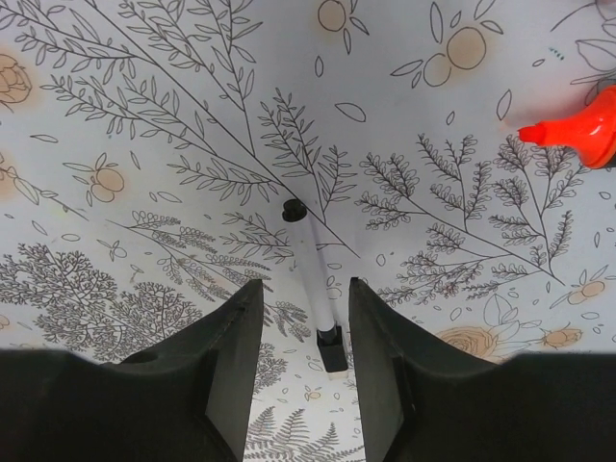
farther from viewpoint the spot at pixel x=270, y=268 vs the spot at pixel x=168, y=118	the spot at pixel x=270, y=268
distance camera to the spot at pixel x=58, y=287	17.6 cm
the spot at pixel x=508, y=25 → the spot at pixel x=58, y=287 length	20.7 cm
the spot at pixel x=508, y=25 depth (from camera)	11.0 cm
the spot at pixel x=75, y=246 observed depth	16.1 cm
